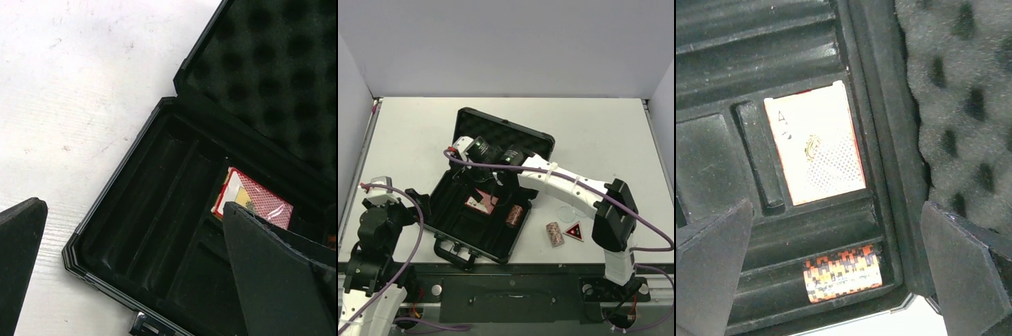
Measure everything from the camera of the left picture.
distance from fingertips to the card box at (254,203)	24.0 centimeters.
